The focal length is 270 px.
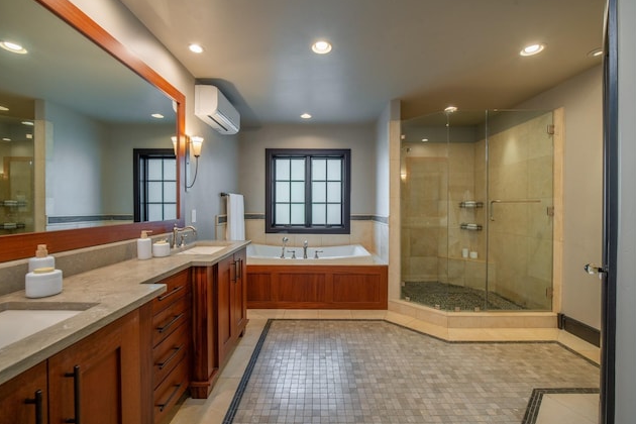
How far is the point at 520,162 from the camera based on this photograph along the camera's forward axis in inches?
126

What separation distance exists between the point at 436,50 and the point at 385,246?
2.14m

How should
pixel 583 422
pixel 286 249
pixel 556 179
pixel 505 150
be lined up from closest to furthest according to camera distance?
pixel 583 422, pixel 556 179, pixel 505 150, pixel 286 249

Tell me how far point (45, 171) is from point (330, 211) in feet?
11.5

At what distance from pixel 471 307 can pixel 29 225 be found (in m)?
3.59

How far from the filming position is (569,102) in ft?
8.65

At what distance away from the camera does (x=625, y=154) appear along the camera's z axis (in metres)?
0.85

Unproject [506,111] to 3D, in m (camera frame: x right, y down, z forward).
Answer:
(2.19, -1.17, 3.16)

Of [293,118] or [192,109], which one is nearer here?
[192,109]

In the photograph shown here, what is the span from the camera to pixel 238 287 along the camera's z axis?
2.33 metres

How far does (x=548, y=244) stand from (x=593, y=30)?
6.43 ft

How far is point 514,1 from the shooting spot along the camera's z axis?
5.32 feet

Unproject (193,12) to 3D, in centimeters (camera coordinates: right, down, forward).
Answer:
(-79, -126, 170)

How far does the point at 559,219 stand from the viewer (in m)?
2.77

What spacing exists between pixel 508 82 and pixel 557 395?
2.69 meters

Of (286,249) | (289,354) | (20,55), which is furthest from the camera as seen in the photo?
(286,249)

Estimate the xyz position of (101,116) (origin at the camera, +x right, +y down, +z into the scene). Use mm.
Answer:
(-1244, -547, 1538)

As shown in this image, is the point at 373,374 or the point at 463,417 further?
the point at 373,374

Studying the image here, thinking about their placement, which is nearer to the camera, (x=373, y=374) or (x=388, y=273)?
(x=373, y=374)

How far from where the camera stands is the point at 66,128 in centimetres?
135

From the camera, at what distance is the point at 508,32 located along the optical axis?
6.28ft

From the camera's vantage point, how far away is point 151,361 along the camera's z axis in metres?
1.21

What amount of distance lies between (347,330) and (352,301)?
21.0 inches
